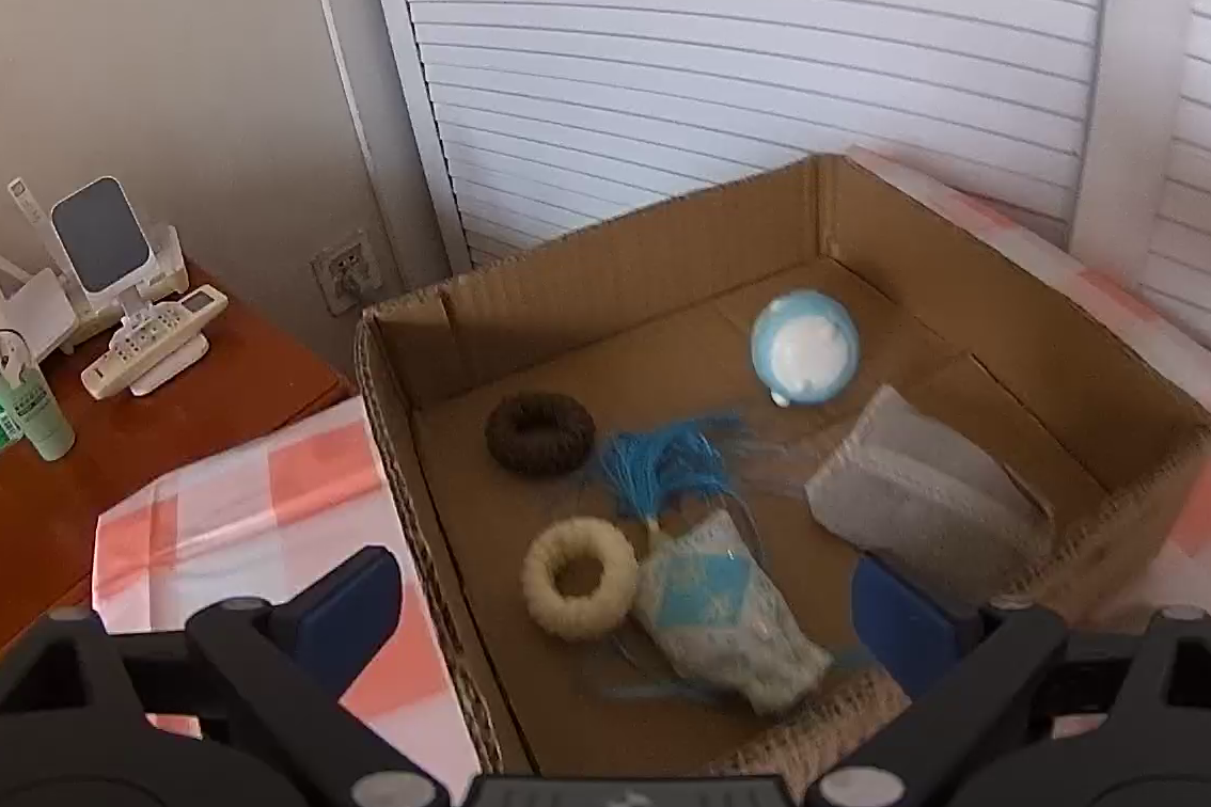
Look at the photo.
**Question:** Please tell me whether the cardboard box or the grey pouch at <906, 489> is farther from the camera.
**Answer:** I'd go with the cardboard box.

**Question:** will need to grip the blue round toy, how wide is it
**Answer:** Approximately 1.8in.

